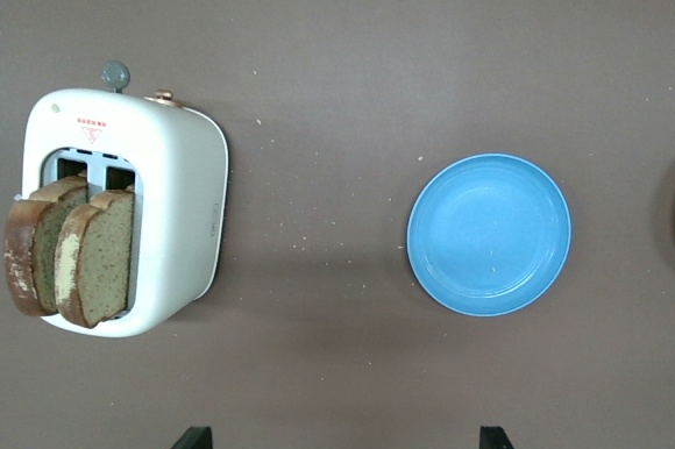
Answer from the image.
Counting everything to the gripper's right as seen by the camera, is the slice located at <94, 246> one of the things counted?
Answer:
No
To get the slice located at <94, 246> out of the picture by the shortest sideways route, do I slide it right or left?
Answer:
Left
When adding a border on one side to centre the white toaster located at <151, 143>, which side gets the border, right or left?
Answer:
Left
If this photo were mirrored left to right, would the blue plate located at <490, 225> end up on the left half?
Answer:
Yes
